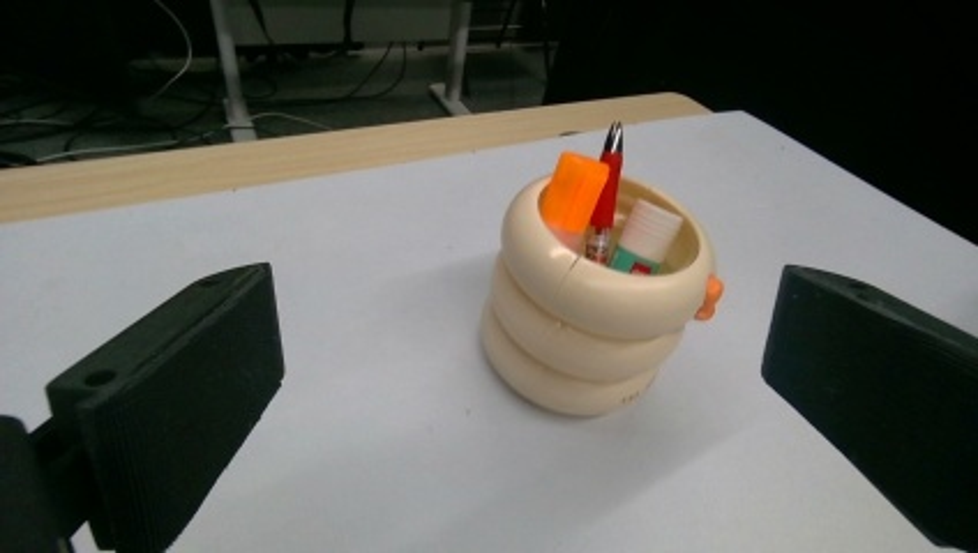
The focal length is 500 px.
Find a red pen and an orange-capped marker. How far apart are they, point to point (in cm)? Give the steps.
Red pen: at (603, 217), depth: about 25.3 cm
Orange-capped marker: at (573, 192), depth: about 24.0 cm
Difference across the image: about 2.0 cm
Depth difference = 25.3 - 24.0 = 1.3 cm
Total distance = sqrt(difference across the image^2 + depth difference^2) = sqrt(2.0^2 + 1.3^2) = 2.4 cm
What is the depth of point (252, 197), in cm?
35.4
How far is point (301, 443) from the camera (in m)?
0.233
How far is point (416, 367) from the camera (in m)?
0.275
